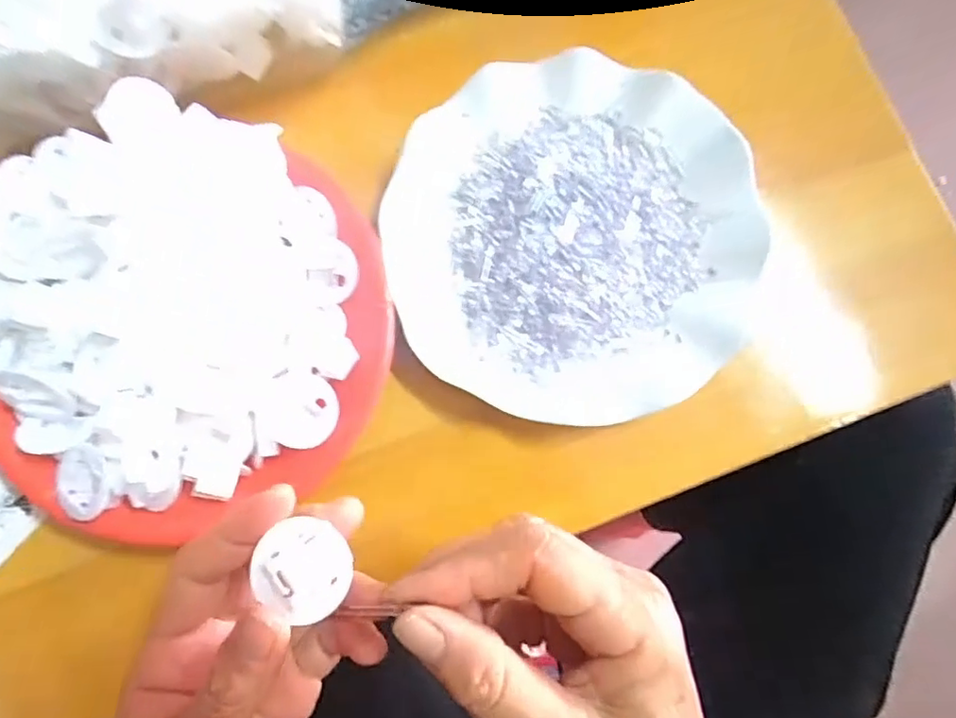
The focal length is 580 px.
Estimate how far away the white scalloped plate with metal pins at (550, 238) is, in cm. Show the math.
Endpoints: (379, 236), (771, 236)
Actual size ≈ 20.1 cm
Size in pixels = 771 − 379 = 392 px
Distance from the camera = focal length × actual size ÷ size in pixels = 580 × 20.1 ÷ 392 = 29.7 cm
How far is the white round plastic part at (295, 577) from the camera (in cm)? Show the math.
Endpoints: (301, 515), (301, 626)
Actual size ≈ 3.7 cm
Size in pixels = 626 − 515 = 111 px
Distance from the camera = focal length × actual size ÷ size in pixels = 580 × 3.7 ÷ 111 = 19.3 cm
